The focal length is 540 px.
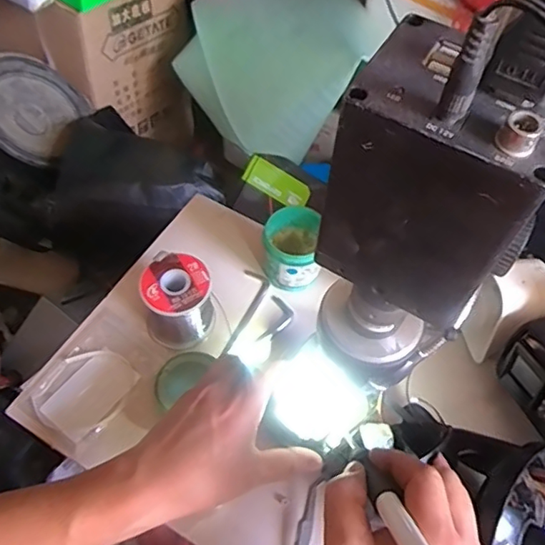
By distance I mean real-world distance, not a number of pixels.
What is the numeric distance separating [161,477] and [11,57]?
0.80 meters

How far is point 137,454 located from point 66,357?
163 millimetres

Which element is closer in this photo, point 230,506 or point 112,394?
point 230,506

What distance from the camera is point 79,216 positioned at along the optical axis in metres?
0.80

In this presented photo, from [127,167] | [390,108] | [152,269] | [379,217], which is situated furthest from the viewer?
[127,167]

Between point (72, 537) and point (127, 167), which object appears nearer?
point (72, 537)

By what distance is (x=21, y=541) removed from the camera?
36.0 centimetres

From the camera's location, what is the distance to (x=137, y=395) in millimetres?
491

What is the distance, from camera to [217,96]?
3.036ft

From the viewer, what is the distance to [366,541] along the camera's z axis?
0.984 feet

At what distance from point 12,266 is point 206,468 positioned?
2.186 ft

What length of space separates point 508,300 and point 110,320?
36.4 centimetres

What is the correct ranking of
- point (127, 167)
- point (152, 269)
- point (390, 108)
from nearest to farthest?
point (390, 108) → point (152, 269) → point (127, 167)

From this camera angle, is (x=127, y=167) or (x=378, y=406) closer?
(x=378, y=406)

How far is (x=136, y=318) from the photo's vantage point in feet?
1.74

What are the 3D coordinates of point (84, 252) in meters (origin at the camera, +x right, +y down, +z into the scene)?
(-0.311, -0.032, 0.891)

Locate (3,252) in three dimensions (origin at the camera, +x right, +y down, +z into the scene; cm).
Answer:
(-44.1, -3.3, 88.4)

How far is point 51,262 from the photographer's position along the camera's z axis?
903 millimetres

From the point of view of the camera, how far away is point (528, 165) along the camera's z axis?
0.15m

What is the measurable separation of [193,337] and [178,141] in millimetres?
779

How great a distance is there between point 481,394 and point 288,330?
190mm

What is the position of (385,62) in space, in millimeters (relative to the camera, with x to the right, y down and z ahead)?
(35, -65, 169)

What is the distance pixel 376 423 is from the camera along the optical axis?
1.484ft
